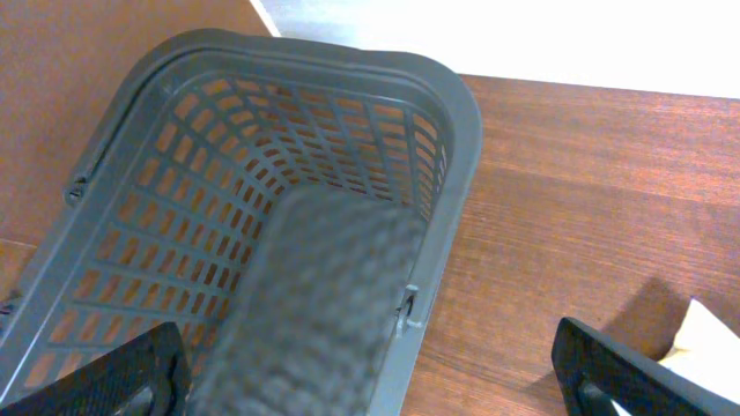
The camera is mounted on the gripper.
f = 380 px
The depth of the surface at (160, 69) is 331 millimetres.
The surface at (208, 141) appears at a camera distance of 403 millimetres.
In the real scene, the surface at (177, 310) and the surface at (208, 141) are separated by 197 millimetres, point to point.
